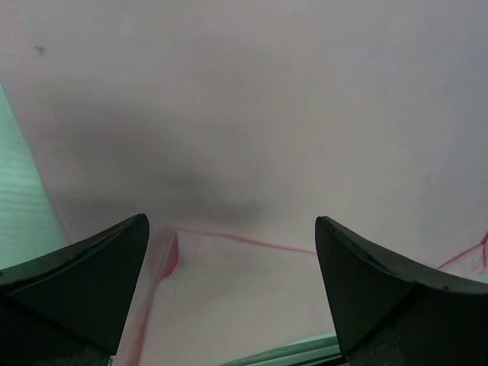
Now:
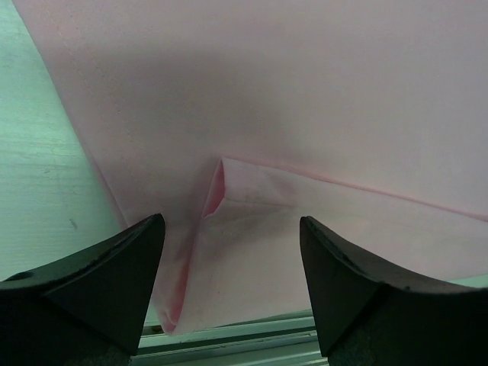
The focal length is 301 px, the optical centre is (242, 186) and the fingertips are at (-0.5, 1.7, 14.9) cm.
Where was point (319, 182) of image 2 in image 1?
[255, 246]
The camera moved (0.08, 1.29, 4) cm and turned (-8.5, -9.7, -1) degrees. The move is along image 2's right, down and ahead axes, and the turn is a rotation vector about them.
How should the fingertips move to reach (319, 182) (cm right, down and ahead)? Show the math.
Match in image 1: (255, 246)
Lens distortion: small
Corrected for the turn = (255, 246) rotated by (8.5, 9.7, 1) degrees = (306, 202)
Disparity in y = 202 - 182 = 20 px
Pixels from centre = 202 - 186 = 16 px
Depth = (focal length × move down - pixels from centre × move ahead) / disparity = (301 × 1.29 - 16 × 4) / 20 = (388.29 - 64) / 20 = 324.29 / 20 = 16.2 cm
Right of the camera = (x - centre x) × depth / focal length = (319 - 242) × 16.2 / 301 = 4.1 cm
Down from the camera = (y - centre y) × depth / focal length = (182 - 186) × 16.2 / 301 = -0.2 cm
Offset = (right, down, depth) - fingertips = (4.1, -0.2, 16.2) - (-0.5, 1.7, 14.9) = (4.6, -1.9, 1.3) cm
Between the fingers? no
